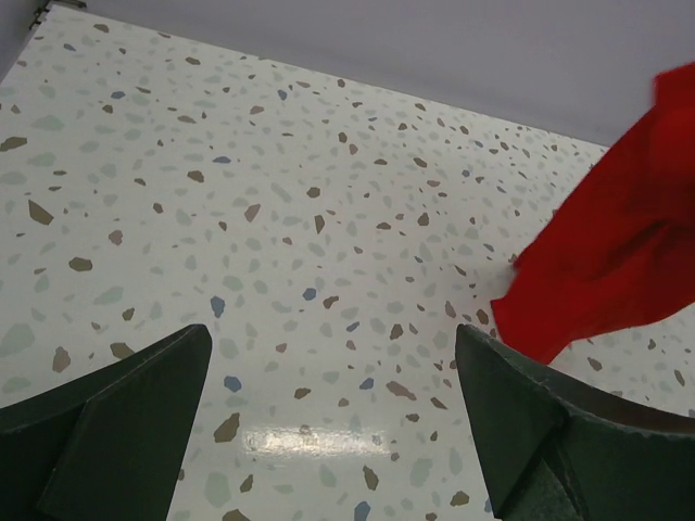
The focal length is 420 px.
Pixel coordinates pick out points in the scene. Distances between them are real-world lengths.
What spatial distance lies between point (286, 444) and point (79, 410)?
292 mm

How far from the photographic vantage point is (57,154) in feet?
1.374

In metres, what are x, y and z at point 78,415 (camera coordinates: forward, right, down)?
(0.076, -0.050, 0.028)

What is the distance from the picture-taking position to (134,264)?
1.259 feet

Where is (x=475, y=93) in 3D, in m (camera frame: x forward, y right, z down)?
(0.708, 0.203, -0.286)

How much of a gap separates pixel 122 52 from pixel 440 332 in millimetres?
514

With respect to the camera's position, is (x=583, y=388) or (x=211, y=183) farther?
(x=211, y=183)

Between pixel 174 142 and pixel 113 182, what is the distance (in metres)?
0.084

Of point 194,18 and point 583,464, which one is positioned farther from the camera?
point 194,18

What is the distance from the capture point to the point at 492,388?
111mm

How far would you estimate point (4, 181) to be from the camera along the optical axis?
1.273 ft

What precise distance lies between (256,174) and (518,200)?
369 millimetres

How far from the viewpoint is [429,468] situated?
0.367 metres

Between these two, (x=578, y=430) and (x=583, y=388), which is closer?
(x=578, y=430)

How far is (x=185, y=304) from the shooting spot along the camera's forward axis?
379 mm

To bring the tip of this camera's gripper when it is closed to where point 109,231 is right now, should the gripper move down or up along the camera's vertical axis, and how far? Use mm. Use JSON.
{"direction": "up", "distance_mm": 55}

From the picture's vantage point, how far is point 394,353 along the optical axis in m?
0.417

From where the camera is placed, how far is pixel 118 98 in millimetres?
482

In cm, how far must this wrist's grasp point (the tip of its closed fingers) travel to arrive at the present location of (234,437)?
23.5

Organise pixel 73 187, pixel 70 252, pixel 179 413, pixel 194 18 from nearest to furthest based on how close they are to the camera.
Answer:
pixel 179 413
pixel 70 252
pixel 73 187
pixel 194 18

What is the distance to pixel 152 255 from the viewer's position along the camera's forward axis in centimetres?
39.4

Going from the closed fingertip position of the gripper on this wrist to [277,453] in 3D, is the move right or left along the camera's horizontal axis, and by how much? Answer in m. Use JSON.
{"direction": "left", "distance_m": 0.054}

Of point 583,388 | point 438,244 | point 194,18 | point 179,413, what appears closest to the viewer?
point 583,388

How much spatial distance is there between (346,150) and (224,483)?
0.402 metres

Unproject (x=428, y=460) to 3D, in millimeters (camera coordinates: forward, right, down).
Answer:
(371, 65, 173)

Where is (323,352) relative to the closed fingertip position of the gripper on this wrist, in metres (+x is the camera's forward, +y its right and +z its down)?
(0.247, -0.021, 0.058)
